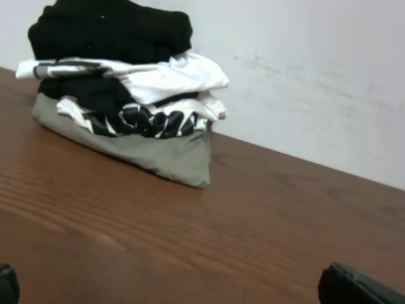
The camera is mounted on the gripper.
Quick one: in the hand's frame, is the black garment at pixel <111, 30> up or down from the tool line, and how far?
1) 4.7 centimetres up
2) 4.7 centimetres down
1
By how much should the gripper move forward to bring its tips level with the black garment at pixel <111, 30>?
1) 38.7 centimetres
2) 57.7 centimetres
1
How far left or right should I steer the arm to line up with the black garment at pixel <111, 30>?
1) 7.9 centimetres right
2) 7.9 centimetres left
2
